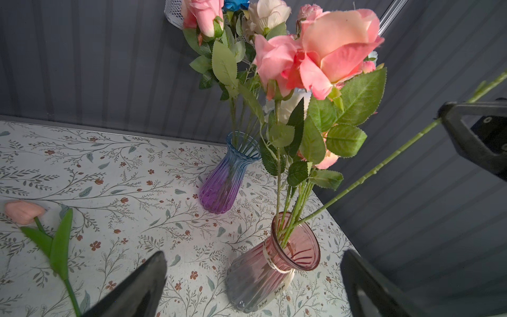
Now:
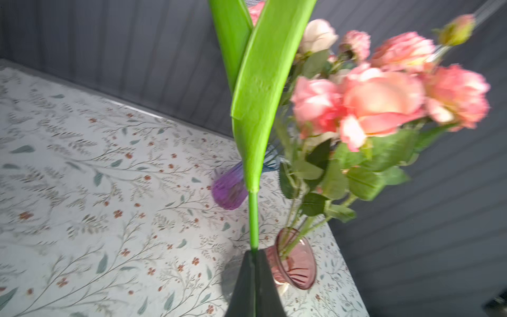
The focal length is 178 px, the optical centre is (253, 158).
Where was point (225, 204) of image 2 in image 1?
[216, 208]
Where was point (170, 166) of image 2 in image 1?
[149, 182]
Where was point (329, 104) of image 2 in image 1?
[289, 56]
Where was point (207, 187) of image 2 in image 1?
[194, 196]
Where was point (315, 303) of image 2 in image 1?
[327, 285]
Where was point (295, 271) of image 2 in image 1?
[298, 256]
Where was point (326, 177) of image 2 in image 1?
[304, 141]
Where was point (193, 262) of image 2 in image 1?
[191, 277]
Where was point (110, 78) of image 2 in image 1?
[63, 104]
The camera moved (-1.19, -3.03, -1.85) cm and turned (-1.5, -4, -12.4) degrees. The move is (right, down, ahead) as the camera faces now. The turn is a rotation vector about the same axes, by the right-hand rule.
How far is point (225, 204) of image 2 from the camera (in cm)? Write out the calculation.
In image 1: (216, 208)
Lens distortion: small
Corrected for the turn = (216, 208) rotated by (1.5, 4, 12.4) degrees = (220, 195)
Parallax in y = 195 − 204 = -9 px, too small to triangulate
Estimated depth ≈ 52.8 cm
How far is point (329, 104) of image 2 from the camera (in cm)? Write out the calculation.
In image 1: (289, 56)
Lens distortion: small, but non-square pixels can throw off triangulation
Estimated depth ≈ 17.6 cm
